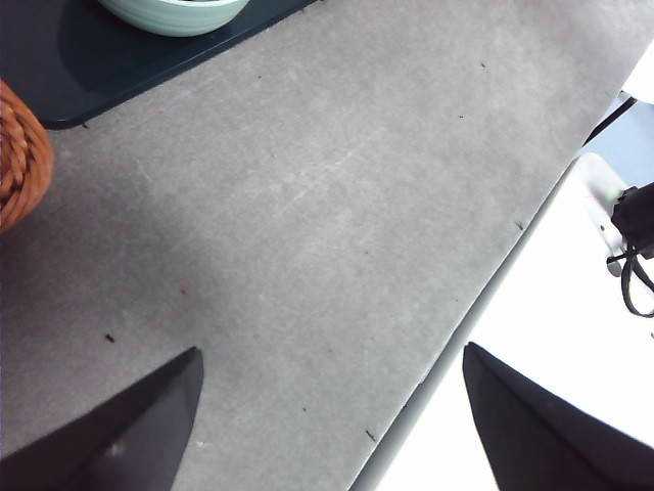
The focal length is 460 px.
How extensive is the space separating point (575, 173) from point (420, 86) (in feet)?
0.590

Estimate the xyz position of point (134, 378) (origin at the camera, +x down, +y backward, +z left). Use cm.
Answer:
(6.8, -23.9, 10.3)

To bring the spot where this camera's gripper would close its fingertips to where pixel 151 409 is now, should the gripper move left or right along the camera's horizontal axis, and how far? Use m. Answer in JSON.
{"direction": "left", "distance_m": 0.038}

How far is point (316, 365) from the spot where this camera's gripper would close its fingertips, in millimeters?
166

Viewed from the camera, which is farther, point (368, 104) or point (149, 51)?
point (368, 104)

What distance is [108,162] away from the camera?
266 millimetres

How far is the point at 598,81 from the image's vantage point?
0.520 meters

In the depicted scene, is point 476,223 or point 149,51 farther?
point 476,223

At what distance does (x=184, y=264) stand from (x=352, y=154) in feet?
0.482

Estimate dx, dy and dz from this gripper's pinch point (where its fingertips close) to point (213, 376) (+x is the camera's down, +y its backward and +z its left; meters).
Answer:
(0.042, -0.133, 0.068)

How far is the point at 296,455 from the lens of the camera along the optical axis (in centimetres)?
26.3

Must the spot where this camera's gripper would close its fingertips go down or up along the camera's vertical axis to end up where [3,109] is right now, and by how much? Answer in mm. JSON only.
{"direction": "up", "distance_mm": 85}

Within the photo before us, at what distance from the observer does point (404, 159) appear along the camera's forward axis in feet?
1.193

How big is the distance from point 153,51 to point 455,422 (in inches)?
12.24

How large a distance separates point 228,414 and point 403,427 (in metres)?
0.113

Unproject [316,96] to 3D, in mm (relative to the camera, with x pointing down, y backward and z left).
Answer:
(-111, -345, 14)

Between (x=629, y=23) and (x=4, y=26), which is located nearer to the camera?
(x=4, y=26)

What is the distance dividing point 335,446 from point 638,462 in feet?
0.740

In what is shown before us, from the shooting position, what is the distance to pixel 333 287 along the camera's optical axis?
30.4cm

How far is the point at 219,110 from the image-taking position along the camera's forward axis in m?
0.307

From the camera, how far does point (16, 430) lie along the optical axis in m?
0.213

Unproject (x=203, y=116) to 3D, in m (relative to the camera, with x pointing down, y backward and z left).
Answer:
(-0.084, -0.301, 0.085)

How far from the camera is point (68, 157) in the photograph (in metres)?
0.258

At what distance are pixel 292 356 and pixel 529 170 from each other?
11.17 inches

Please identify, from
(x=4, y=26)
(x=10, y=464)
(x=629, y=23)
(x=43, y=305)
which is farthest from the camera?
(x=629, y=23)

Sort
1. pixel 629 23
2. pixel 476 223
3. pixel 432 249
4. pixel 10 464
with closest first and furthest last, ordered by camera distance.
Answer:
1. pixel 10 464
2. pixel 432 249
3. pixel 476 223
4. pixel 629 23

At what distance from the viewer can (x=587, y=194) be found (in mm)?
446
